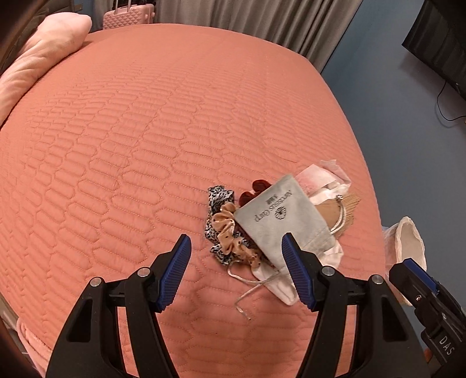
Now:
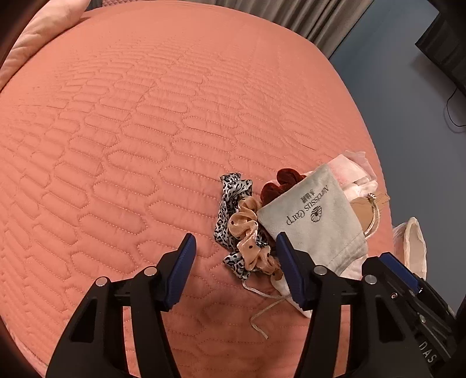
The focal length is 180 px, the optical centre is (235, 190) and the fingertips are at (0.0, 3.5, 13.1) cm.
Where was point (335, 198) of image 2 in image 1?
[298, 200]
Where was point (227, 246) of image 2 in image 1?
[214, 240]
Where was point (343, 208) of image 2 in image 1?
[306, 208]
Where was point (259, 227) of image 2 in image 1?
[235, 224]
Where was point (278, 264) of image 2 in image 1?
[253, 253]
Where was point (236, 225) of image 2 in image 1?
[217, 222]
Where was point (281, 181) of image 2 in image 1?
[255, 190]
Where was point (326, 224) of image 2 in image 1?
[291, 221]
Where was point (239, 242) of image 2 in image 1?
[218, 234]
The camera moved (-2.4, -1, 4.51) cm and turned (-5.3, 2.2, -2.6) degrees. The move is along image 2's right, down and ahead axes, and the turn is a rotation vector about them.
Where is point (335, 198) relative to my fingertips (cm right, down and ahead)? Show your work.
Same point in image 1: (298, 200)
Lens distortion: too large to triangulate
Estimated depth ≈ 11.6 cm
Right of the camera ≈ 7.2 cm
Down from the camera ≈ 0.5 cm
From the fingertips = (right, down, depth) - fingertips = (7.2, 0.5, 11.6) - (0.0, 3.5, 13.1) = (7.2, -3.0, -1.5) cm
Between the fingers? no
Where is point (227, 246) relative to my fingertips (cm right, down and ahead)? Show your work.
Same point in image 1: (214, 240)
Lens distortion: small
Corrected for the turn = (214, 240) rotated by (5.3, -2.2, 2.6) degrees = (206, 222)
Shift in y = 222 - 246 = -24 px
Pixels from centre = 222 - 190 = 32 px
Depth = (focal length · move down - pixels from centre · move ahead) / shift = (180 · (-1) - 32 · 4.51) / (-24) = (-180 - 144.32) / (-24) = -324.32 / (-24) = 13.5 cm
Right of the camera = (x - centre x) · depth / focal length = (227 - 235) · 13.5 / 180 = -0.6 cm
Down from the camera = (y - centre y) · depth / focal length = (246 - 190) · 13.5 / 180 = 4.2 cm
From the fingertips = (right, down, depth) - fingertips = (-0.6, 4.2, 13.5) - (0.0, 3.5, 13.1) = (-0.6, 0.7, 0.4) cm
Between the fingers? yes
